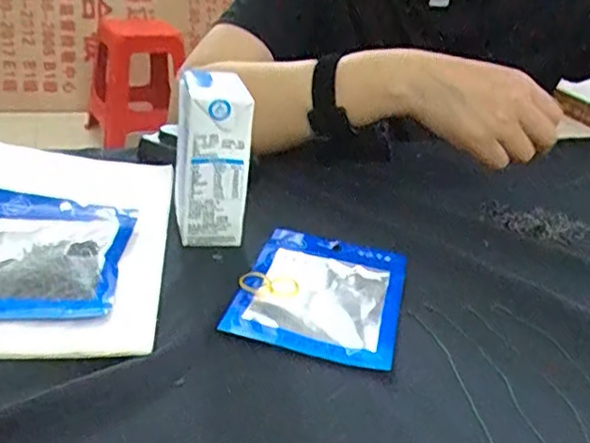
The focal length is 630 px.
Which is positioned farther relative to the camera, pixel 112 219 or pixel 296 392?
pixel 112 219

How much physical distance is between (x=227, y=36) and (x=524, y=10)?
37.2 centimetres

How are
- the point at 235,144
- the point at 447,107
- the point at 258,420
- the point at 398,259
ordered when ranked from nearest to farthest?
1. the point at 258,420
2. the point at 235,144
3. the point at 398,259
4. the point at 447,107

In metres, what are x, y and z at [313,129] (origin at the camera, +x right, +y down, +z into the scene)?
(0.015, -0.077, 0.532)

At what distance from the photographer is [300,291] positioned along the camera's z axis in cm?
40.0

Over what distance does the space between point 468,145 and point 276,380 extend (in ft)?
0.893

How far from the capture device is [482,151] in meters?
0.508

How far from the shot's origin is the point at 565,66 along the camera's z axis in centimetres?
82.3

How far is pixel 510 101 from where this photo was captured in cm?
49.0

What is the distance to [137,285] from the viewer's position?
14.36 inches

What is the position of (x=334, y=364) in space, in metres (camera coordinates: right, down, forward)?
(0.021, 0.077, 0.338)

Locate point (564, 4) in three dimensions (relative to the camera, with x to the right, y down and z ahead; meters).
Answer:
(0.332, -0.268, 0.779)

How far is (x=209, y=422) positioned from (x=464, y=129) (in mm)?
310

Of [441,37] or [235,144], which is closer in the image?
[235,144]

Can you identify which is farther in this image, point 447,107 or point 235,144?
point 447,107

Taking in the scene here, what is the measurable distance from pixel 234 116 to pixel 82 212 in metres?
0.128

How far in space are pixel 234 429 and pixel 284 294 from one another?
0.328 feet

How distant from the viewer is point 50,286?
0.344 meters

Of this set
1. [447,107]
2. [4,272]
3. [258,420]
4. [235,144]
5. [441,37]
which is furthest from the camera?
[441,37]

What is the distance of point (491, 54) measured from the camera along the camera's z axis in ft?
2.569

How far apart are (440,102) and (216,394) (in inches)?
12.14

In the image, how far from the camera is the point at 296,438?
31.7cm

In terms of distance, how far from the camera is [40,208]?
0.422 metres
